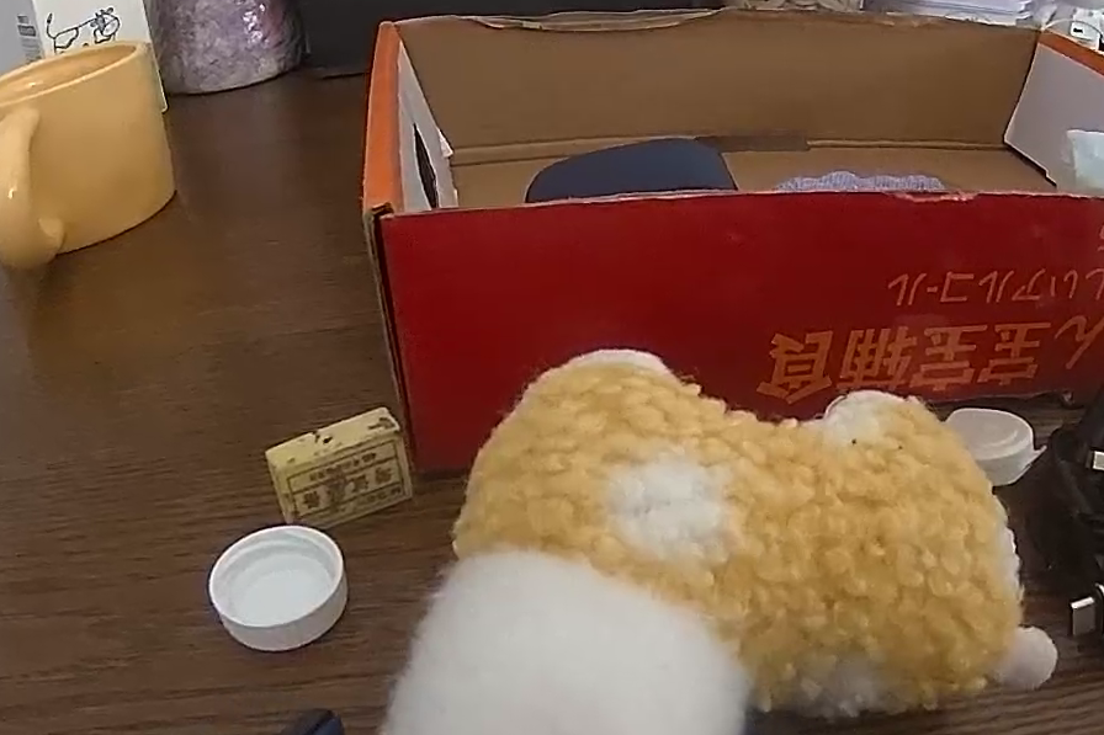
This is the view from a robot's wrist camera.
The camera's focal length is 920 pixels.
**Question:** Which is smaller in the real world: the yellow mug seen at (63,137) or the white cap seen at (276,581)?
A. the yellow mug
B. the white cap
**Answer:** B.

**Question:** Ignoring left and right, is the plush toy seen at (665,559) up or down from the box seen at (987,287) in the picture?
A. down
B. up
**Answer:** A.

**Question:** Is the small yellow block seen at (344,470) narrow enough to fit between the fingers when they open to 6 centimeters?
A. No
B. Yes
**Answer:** B.

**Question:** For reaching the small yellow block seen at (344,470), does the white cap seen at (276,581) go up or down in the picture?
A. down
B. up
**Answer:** B.

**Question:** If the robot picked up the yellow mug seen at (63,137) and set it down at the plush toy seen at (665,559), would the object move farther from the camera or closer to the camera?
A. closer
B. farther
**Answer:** A.

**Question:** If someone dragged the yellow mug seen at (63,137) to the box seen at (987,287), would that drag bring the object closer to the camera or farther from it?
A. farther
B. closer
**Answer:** B.

